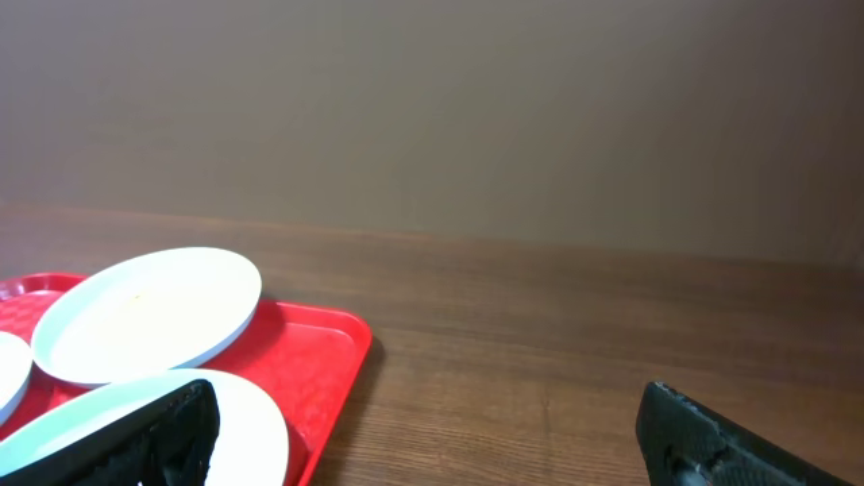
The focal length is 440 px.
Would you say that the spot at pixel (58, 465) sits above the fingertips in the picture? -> no
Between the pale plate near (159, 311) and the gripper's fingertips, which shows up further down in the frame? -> the gripper's fingertips
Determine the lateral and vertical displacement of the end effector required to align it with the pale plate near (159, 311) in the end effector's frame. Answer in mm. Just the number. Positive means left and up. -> (+262, -166)
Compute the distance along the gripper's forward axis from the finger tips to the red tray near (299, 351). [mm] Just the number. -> 239
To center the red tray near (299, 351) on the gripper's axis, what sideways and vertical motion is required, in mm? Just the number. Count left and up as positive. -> (+116, -179)
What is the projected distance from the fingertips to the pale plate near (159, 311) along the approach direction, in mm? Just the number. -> 282
